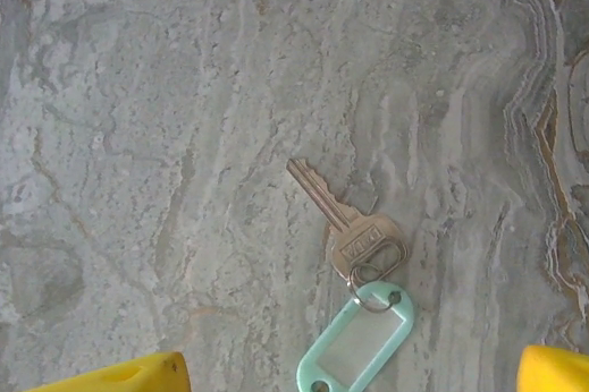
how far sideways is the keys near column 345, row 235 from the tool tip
Estimate: 0.2 centimetres to the left.

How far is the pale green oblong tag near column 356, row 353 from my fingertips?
I'd put it at 5.7 centimetres.

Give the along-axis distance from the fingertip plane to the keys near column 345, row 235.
Around 6.5 centimetres forward.

